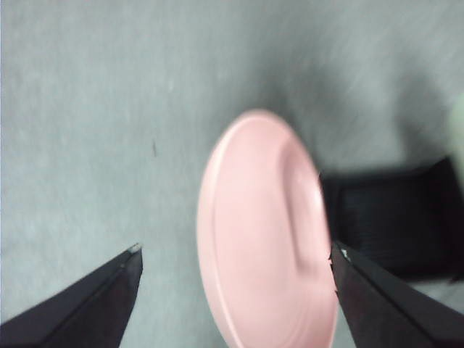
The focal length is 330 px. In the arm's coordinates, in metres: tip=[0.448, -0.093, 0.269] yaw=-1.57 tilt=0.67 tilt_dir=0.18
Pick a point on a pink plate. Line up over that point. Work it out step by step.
Pink plate: pixel (264, 232)
Where the gripper would land: (265, 264)
Gap right in the image ≈ 0.001 m
Gap up in the image ≈ 0.024 m
Image right, in the arm's axes = (cos(yaw), sin(yaw)) = (cos(-1.57), sin(-1.57)) = (0.001, -1.000)
Image up, in the arm's axes = (-sin(yaw), cos(yaw)) = (1.000, 0.001)
Move = gap right * image right + gap up * image up = 0.001 * (0.001, -1.000) + 0.024 * (1.000, 0.001) = (0.024, -0.001) m
New position = tip + move = (0.448, -0.093) + (0.024, -0.001) = (0.472, -0.094) m
Distance to move = sqrt(0.024^2 + (-0.001)^2) = 0.024 m
Lined up to begin with (within 0.02 m)? 0.024 >= 0.02, so no
